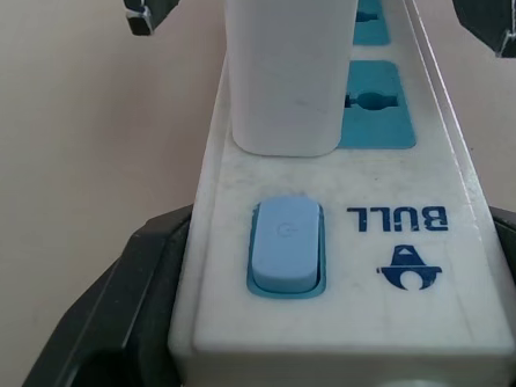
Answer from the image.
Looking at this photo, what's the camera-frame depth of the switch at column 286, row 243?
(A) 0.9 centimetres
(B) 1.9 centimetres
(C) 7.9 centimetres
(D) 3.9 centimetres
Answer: (C)
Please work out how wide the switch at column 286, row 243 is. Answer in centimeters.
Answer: 1.2 centimetres
